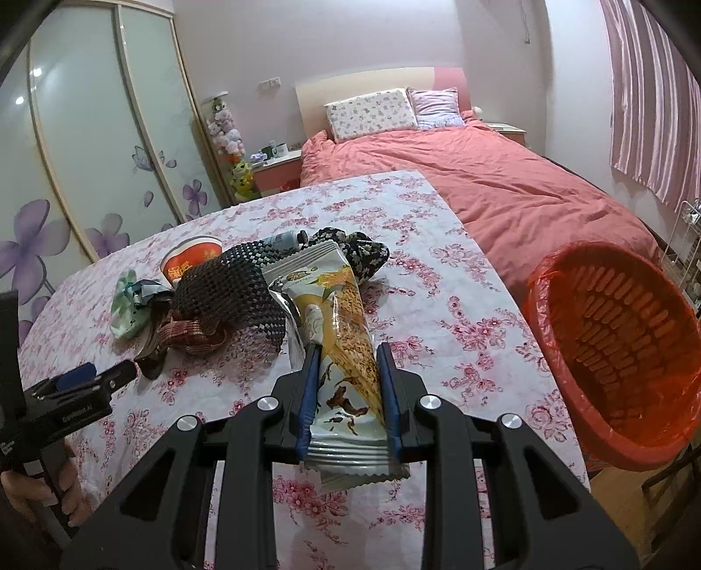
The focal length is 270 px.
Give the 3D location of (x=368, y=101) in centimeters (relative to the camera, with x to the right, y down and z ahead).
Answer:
(13.5, -140.2, 173.2)

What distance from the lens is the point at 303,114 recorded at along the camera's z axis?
184.7 centimetres

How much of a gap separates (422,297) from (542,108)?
126.93 inches

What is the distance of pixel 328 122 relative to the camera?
1.836 m

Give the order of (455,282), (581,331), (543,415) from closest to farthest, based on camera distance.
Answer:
(543,415) → (455,282) → (581,331)

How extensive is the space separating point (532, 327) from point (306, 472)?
0.205m

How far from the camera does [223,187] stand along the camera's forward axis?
7.078 ft

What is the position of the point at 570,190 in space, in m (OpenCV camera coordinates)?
(0.950, -0.409, 0.824)

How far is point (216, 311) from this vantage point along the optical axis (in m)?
0.206

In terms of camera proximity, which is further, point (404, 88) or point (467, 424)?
point (404, 88)

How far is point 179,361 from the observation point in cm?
21.1

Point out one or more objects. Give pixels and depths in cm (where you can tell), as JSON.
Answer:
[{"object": "orange trash basket", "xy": [622, 368]}, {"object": "pink bed", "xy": [503, 189], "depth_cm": 90.6}, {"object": "flowered table", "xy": [461, 307], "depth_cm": 20.5}]

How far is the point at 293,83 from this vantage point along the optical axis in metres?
1.734

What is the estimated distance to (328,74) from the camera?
171.6 cm

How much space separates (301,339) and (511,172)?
130.2 centimetres

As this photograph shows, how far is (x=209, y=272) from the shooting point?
0.739 ft

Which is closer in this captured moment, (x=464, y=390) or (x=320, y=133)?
(x=464, y=390)

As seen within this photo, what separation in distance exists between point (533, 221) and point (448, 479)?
863 mm
